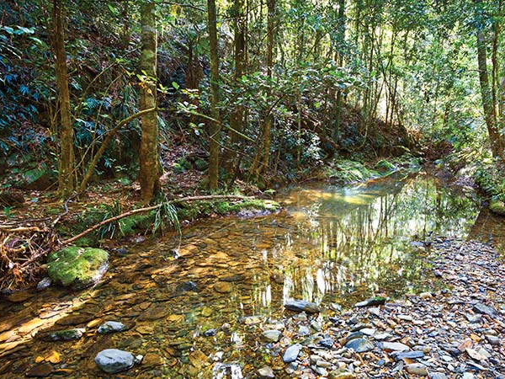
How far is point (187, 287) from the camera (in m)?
4.527
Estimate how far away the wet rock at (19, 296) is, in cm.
413.3
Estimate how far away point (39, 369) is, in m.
2.902
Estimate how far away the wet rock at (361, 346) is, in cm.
312.5
